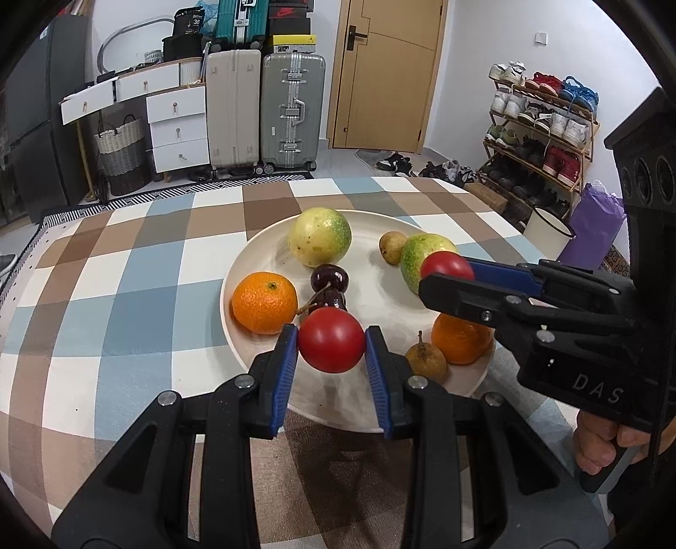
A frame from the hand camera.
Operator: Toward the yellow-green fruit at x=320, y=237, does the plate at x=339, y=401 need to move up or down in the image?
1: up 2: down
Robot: 1
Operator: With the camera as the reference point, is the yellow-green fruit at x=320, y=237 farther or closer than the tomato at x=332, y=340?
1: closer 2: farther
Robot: 2
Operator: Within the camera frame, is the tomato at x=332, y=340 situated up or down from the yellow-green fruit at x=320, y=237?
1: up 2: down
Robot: 2
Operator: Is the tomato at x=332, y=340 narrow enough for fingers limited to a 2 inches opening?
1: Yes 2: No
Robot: 1
